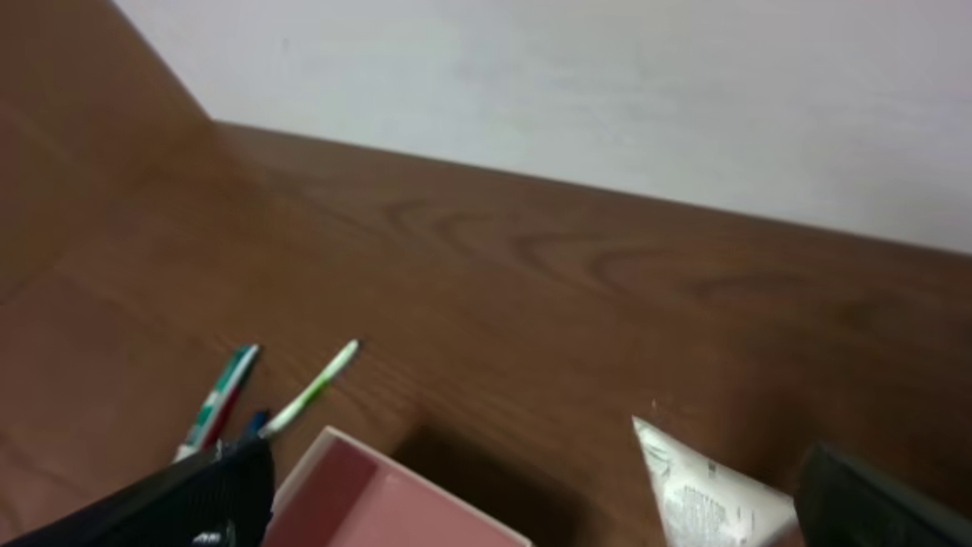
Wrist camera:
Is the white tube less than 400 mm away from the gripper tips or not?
Yes.

